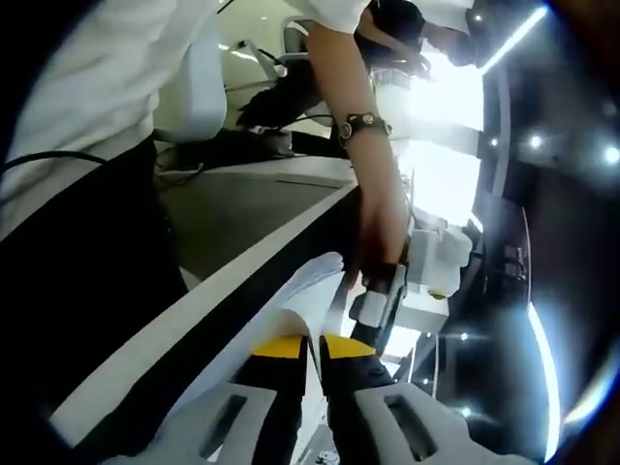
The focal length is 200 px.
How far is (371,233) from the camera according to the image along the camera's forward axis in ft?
0.72

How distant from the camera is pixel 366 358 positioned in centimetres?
8.0

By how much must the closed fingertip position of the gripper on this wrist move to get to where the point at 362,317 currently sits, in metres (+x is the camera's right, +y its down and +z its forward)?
(0.038, 0.020, 0.060)

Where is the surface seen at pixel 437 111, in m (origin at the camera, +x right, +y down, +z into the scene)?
(2.574, -2.671, 3.028)

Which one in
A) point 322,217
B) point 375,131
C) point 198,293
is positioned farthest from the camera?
point 375,131

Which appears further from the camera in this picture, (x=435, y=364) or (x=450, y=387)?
(x=435, y=364)

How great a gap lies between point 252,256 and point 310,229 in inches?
1.57

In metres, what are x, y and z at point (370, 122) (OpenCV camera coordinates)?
(0.066, -0.136, 0.201)

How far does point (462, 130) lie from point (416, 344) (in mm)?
5414

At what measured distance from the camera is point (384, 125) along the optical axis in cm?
20.4

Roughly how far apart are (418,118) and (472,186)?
6.148 ft

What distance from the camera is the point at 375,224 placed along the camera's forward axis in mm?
215

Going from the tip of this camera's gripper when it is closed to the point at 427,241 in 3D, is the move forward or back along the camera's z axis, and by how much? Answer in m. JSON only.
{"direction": "forward", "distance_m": 0.064}

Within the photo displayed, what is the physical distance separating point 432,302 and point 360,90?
15.697 feet

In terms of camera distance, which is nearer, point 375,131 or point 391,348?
point 375,131

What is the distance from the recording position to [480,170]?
306.4 cm

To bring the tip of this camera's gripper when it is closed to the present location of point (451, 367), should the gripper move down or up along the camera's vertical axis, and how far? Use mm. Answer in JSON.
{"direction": "down", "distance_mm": 2391}

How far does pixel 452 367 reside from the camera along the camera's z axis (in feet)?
8.68

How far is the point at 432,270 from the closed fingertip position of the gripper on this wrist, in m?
0.13

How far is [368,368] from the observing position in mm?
72

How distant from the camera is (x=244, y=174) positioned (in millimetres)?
355

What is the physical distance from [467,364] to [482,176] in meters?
3.64

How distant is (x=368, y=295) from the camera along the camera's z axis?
191mm

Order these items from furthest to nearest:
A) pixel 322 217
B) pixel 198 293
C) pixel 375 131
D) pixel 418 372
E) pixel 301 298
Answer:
pixel 418 372, pixel 375 131, pixel 322 217, pixel 301 298, pixel 198 293

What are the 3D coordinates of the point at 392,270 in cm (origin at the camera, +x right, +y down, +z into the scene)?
(7.9, 3.0, 19.0)

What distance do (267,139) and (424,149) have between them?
4215 mm

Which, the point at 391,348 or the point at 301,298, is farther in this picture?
the point at 391,348
